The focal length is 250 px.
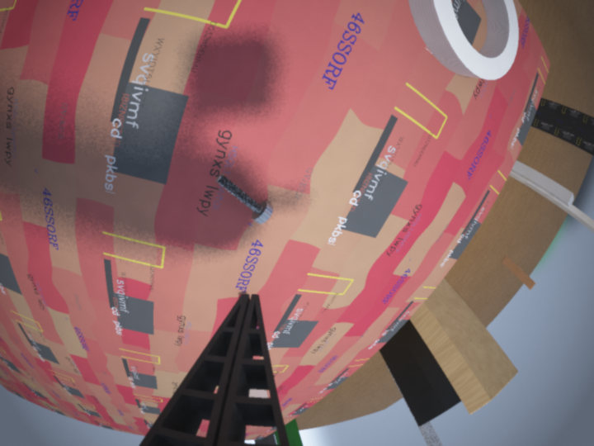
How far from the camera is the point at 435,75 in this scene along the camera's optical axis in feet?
0.453

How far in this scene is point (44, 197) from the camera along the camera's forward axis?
0.111 meters

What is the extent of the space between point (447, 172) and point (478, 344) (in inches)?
50.06

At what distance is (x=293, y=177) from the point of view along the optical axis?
15.7cm

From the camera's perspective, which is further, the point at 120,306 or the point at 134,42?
the point at 120,306

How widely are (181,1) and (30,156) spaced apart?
0.140 m

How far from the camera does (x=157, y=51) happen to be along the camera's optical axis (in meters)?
0.095

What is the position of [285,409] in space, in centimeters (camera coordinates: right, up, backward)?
(-2.5, -39.1, -41.8)

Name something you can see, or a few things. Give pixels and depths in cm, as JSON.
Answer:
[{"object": "bolt", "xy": [259, 210], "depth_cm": 15.3}]

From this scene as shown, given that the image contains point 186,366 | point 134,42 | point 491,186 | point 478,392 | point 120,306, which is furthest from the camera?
point 478,392

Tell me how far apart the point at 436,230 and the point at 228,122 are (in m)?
0.212

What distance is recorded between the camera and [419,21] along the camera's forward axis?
4.31 inches

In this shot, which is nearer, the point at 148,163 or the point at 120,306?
the point at 148,163

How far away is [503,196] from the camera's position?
51.50 inches

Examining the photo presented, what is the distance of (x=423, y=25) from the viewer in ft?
0.359

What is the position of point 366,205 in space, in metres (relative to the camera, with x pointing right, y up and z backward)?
(0.053, 0.014, -0.184)

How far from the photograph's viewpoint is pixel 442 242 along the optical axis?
0.779 feet

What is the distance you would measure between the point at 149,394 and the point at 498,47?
23.55 inches
